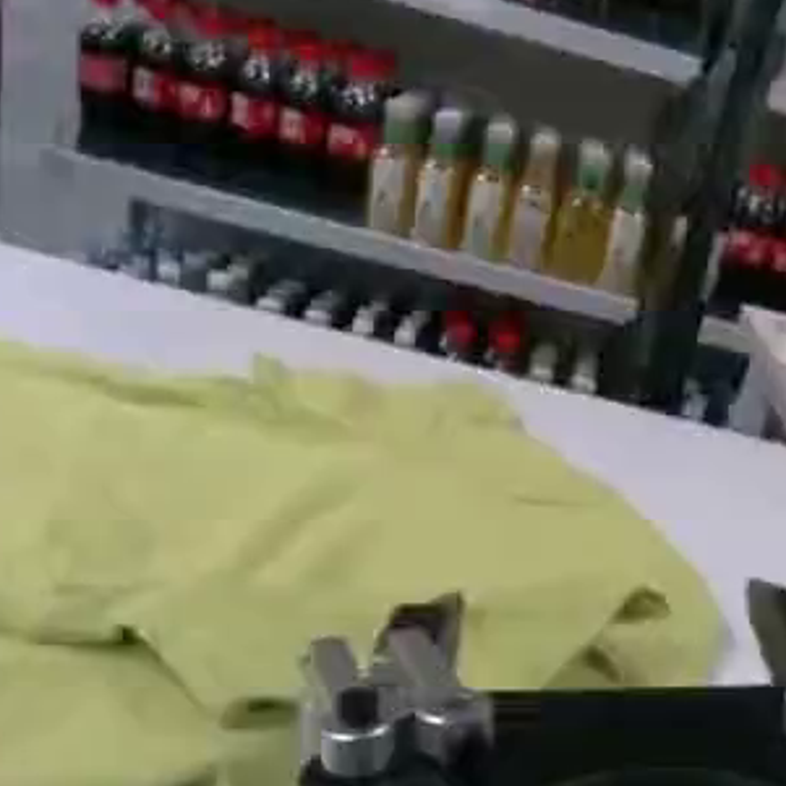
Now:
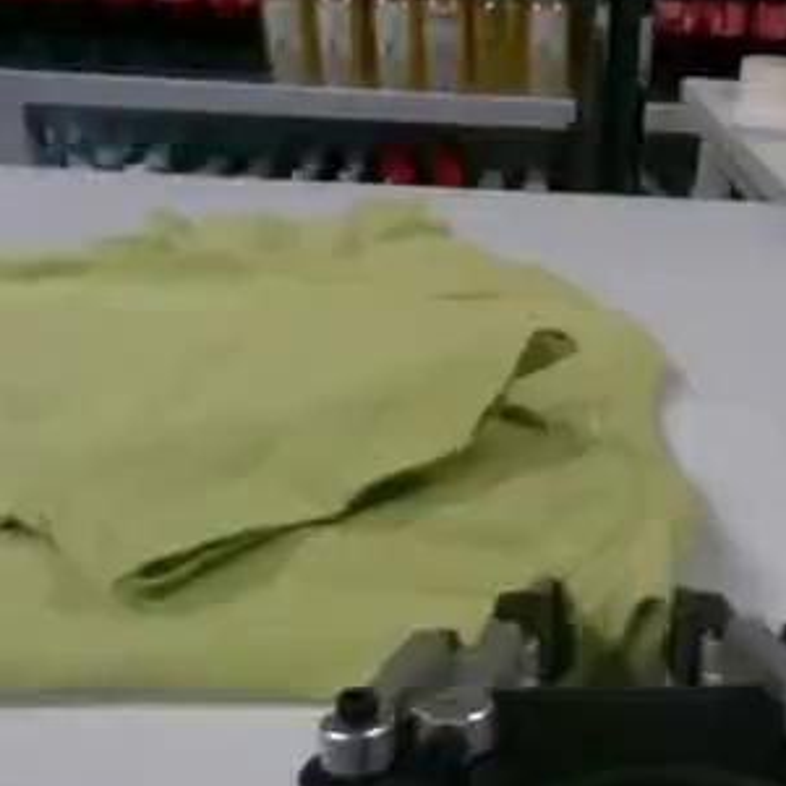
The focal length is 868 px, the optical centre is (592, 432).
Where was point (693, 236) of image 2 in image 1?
[740, 474]
